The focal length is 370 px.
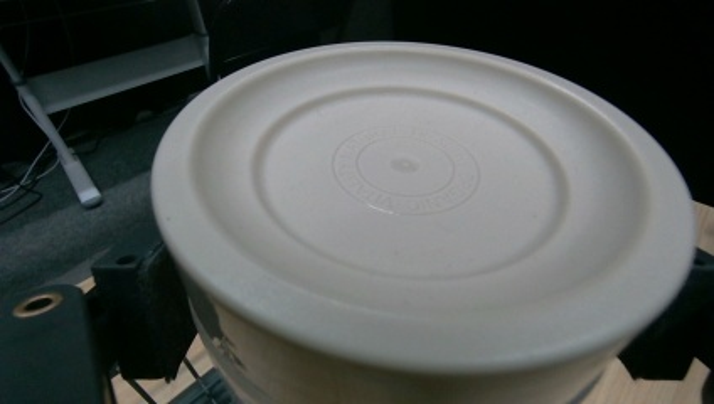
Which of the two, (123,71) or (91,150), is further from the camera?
(91,150)

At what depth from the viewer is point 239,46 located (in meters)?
0.906

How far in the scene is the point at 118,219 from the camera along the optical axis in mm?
1348

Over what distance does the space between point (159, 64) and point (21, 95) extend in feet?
1.762

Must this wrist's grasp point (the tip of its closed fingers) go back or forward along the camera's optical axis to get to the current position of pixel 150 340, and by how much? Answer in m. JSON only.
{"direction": "back", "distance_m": 0.038}

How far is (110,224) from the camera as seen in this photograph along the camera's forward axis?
52.29 inches

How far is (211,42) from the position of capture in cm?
85.7

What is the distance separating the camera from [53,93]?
4.797 feet

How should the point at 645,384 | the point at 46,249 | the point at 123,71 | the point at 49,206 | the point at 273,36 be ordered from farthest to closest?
the point at 123,71 > the point at 49,206 > the point at 46,249 > the point at 273,36 > the point at 645,384

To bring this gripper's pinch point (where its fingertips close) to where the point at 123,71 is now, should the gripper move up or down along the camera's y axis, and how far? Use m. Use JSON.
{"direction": "up", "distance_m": 0.587}

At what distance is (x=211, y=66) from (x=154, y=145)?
1.060 m

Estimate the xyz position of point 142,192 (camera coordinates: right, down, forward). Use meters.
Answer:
(-0.862, -0.034, 1.467)

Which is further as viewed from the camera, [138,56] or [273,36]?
[138,56]

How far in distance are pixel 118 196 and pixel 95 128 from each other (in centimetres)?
62.0

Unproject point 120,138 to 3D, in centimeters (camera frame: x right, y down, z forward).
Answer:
(-116.8, -31.1, 180.0)

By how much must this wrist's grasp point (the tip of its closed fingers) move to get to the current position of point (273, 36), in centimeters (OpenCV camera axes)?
(-22.6, -44.1, 84.3)

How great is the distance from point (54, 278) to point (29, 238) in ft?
0.911

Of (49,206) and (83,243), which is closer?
(83,243)

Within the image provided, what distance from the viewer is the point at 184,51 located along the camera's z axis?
1.765 metres

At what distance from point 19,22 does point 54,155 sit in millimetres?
543

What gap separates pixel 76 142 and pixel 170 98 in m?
0.510

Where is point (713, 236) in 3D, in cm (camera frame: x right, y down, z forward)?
(37.9, 3.7, 38.4)

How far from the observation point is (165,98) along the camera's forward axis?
2.013 meters

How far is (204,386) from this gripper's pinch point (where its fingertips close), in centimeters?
24.5

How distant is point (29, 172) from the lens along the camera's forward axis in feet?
5.104

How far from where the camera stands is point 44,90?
144.0 centimetres

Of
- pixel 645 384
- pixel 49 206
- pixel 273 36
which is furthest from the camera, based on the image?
pixel 49 206
